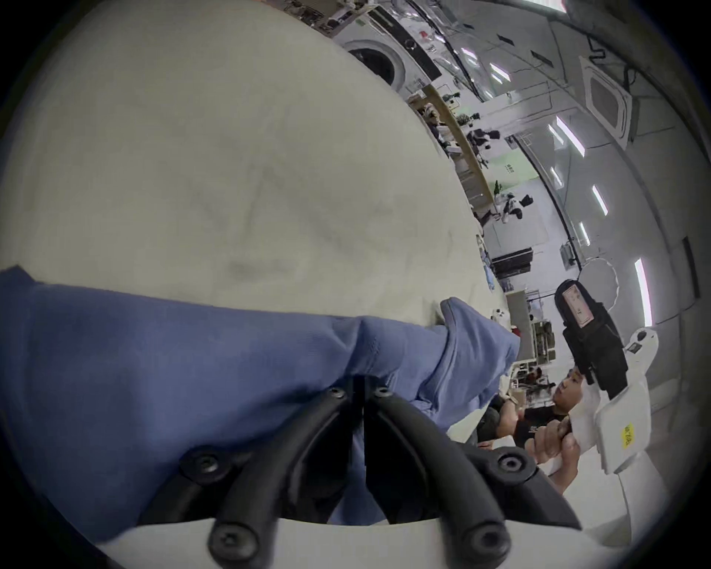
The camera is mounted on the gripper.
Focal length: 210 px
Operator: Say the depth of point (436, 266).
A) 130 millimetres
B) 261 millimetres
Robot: B) 261 millimetres
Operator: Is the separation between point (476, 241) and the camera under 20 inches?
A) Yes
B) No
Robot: B) No
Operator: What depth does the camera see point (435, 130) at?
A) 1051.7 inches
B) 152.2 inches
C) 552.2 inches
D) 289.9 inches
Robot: B) 152.2 inches
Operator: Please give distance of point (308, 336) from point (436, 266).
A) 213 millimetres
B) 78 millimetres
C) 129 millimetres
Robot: A) 213 millimetres
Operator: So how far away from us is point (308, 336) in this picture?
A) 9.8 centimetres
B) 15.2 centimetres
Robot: A) 9.8 centimetres
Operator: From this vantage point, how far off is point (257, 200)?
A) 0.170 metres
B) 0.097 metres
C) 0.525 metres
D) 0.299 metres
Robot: B) 0.097 metres
